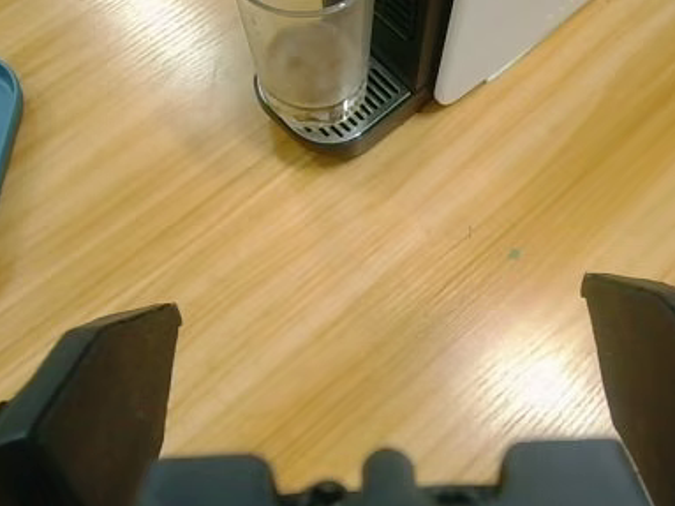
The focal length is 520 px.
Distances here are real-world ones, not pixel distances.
Tell me how far it is between pixel x=136, y=217 and pixel x=171, y=129.

6.6 centimetres.

is pixel x=171, y=129 behind pixel x=513, y=353 depth-wise
True or false?

True.

I want the one farther from the camera, pixel x=51, y=261 or pixel x=548, y=13.

Pixel x=548, y=13.

How much is the distance from pixel x=548, y=13 to pixel x=252, y=321?

28.6 centimetres.

Where along the depth axis is pixel x=252, y=355, counting from the camera?

30.2 centimetres.

Estimate the true distance between pixel x=513, y=353 and pixel x=252, y=355.

15.5 centimetres.

